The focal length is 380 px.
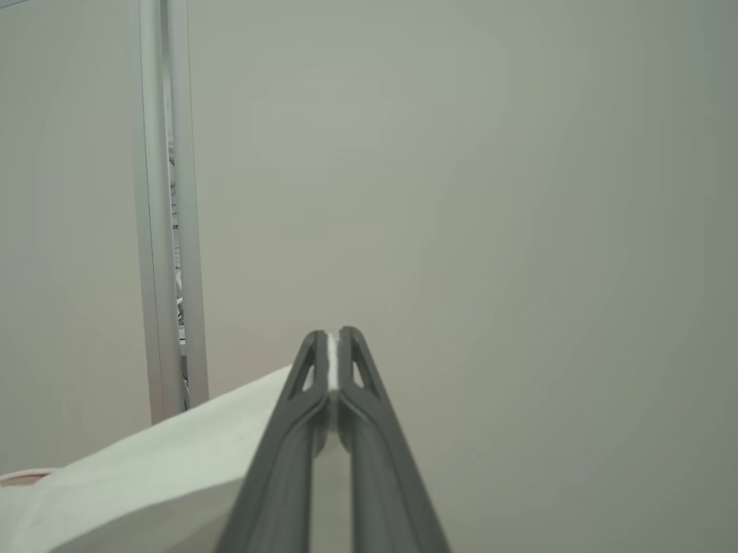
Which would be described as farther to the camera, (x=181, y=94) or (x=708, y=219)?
(x=181, y=94)

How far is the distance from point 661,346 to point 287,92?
485 millimetres

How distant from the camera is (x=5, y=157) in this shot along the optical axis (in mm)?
504

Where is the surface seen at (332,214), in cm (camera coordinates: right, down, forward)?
(-4.4, -7.2, 45.1)

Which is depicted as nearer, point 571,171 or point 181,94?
point 571,171

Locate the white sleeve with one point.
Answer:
(168, 460)

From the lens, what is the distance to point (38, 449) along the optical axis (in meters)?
0.49

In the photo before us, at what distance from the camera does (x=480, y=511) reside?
0.41 meters

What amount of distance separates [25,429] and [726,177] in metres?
0.92

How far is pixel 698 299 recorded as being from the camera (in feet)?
1.27

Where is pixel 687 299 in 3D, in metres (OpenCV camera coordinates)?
(0.307, 0.023, 0.390)

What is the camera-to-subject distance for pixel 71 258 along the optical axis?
0.49 m

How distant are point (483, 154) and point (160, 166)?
1.286 feet

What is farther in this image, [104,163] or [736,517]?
[104,163]

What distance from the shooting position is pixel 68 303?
0.49 m

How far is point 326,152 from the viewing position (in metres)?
0.45

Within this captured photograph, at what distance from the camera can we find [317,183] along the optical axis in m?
0.45

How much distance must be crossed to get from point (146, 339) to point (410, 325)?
1.132 ft
